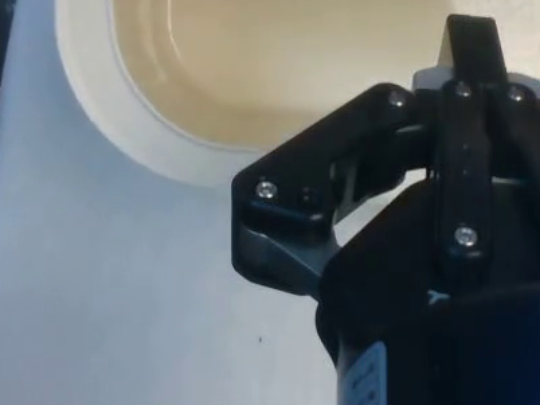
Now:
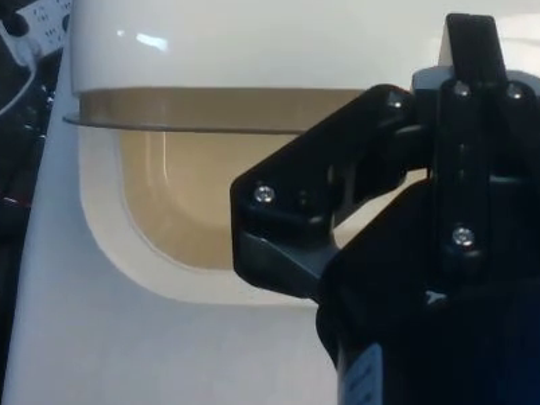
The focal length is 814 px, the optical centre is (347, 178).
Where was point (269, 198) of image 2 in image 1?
moved
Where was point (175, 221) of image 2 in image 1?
[180, 89]
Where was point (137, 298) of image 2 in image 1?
[132, 184]
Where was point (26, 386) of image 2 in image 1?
out of view
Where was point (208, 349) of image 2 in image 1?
[218, 249]
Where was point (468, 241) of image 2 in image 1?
moved
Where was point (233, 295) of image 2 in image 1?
hidden
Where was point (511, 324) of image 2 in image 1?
on the gripper
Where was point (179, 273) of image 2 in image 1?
[186, 145]
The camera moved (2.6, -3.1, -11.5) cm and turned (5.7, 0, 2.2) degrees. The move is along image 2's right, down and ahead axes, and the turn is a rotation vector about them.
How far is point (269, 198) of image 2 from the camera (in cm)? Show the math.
In image 1: it moved, so can't triangulate
Depth ~ 15.7 cm
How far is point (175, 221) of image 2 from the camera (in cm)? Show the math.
In image 1: (180, 89)
Lens distortion: small
With the camera's turn undone = (180, 89) rotated by (-5.7, 0, -2.2) degrees = (179, 177)
Disparity in y = 177 - 221 = -44 px
Pixels from centre = 177 - 178 = -1 px
Depth = (focal length * move down - pixels from centre * move ahead) / disparity = (814 * (-3.1) - (-1) * (-11.5)) / (-44) = (-2523.4 - 11.5) / (-44) = -2534.9 / (-44) = 57.6 cm
